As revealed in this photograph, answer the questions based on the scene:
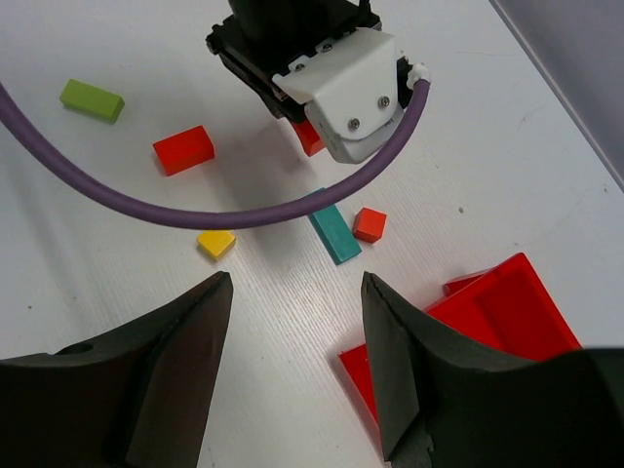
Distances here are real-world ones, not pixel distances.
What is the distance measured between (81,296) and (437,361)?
0.344m

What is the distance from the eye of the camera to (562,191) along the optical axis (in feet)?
1.484

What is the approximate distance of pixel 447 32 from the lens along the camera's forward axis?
48.2 cm

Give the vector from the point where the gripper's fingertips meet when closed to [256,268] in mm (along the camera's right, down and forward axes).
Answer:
(-46, 11, 213)

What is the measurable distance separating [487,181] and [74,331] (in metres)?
0.442

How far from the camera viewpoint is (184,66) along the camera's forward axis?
1.318 feet

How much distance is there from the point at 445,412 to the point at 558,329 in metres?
0.322

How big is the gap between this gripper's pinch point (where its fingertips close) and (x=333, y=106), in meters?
0.095

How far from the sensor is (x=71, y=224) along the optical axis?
34.1 cm

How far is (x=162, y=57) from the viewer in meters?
0.400

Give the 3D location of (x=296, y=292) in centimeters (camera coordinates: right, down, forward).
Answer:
(-1.5, 5.0, 36.3)

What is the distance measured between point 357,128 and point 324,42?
0.226ft

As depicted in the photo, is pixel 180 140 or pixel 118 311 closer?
pixel 118 311

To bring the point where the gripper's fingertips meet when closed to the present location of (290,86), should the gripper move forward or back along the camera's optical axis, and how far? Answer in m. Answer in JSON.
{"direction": "forward", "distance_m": 0.058}

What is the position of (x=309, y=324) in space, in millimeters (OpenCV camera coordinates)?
(-3, 79, 358)

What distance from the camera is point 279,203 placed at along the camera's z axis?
1.256 feet

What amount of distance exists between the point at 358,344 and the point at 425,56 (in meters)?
0.355

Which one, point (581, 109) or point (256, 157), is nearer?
point (256, 157)

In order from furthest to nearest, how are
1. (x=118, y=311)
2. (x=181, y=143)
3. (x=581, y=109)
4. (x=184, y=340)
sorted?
(x=581, y=109)
(x=181, y=143)
(x=118, y=311)
(x=184, y=340)

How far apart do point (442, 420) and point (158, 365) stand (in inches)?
2.26

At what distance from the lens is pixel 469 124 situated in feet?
1.484

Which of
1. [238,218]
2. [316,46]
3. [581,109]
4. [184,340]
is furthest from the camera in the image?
[581,109]

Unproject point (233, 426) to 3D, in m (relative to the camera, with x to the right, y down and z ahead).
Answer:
(-0.067, 0.160, 0.324)

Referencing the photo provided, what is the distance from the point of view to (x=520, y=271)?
1.081 ft

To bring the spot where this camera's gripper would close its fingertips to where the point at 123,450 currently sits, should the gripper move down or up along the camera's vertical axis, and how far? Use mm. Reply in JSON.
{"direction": "down", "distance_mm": 23}

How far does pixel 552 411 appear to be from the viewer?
4.0 cm

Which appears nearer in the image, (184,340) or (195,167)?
(184,340)
